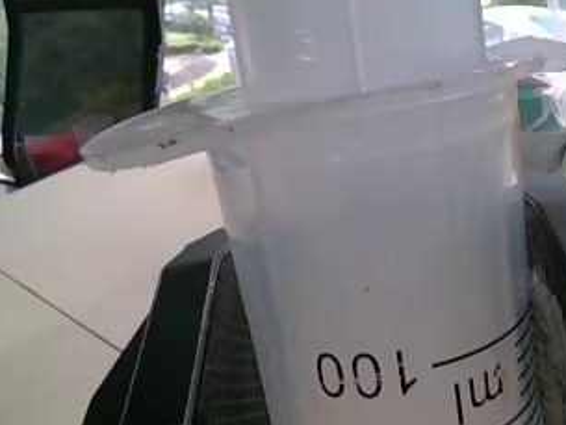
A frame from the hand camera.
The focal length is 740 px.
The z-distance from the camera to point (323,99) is 3 in.
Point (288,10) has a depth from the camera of 3 in.
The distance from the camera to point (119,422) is 3 in.
